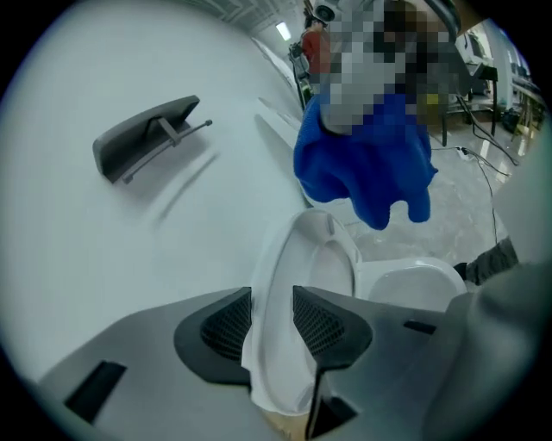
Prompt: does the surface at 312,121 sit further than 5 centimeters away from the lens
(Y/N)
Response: Y

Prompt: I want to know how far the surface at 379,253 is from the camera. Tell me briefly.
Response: 72.7 centimeters, roughly.

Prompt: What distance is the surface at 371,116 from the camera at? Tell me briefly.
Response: Around 6.3 centimeters.

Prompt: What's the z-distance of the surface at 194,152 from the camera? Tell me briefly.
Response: 32.3 centimeters from the camera.

